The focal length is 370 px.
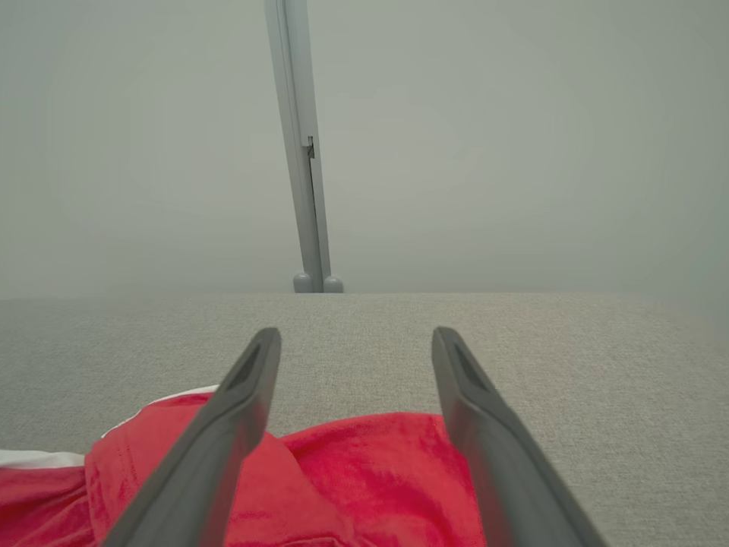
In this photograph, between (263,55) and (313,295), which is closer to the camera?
(313,295)

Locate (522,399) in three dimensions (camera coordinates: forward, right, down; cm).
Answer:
(28.3, 12.0, 9.7)

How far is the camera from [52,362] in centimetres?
33.7

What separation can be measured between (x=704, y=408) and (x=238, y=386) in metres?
0.355

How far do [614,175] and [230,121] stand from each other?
0.643 m

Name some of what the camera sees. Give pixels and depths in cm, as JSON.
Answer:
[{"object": "garment", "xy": [365, 471], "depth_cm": 21.1}]

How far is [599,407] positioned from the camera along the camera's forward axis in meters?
0.278

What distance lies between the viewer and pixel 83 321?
413 millimetres

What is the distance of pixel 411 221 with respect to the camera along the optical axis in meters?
0.697

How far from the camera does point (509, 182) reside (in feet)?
2.132

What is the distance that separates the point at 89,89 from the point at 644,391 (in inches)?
34.69

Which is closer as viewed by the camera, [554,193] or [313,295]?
[313,295]

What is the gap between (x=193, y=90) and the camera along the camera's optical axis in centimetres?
63.4

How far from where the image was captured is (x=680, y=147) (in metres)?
0.600

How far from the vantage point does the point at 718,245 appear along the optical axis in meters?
0.662

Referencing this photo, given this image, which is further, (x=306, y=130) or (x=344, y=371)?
(x=306, y=130)

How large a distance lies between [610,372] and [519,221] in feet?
1.341

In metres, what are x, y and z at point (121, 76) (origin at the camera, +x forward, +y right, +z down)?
(0.630, -0.408, -0.332)
